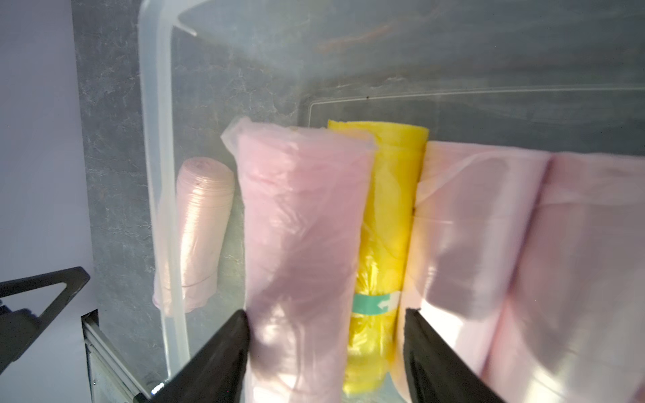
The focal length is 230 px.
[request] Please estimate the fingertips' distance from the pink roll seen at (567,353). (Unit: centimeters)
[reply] Right now, the pink roll seen at (567,353) is 8.7 centimeters from the gripper tips.
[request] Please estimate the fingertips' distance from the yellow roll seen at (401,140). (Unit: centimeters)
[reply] Right now, the yellow roll seen at (401,140) is 8.1 centimeters from the gripper tips.
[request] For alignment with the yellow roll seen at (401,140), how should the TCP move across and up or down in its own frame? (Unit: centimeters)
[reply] In the end effector's frame, pointing the fingers straight at the yellow roll seen at (401,140) calls for a shift of 3.4 centimeters right and 6.4 centimeters up.
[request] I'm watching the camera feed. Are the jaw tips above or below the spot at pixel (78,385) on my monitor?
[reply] The jaw tips appear above the spot at pixel (78,385) in the image.
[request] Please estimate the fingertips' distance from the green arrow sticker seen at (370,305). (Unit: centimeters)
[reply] Right now, the green arrow sticker seen at (370,305) is 2.9 centimeters from the gripper tips.
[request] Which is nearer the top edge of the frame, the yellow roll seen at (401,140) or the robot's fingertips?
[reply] The yellow roll seen at (401,140) is closer to the top edge than the robot's fingertips.
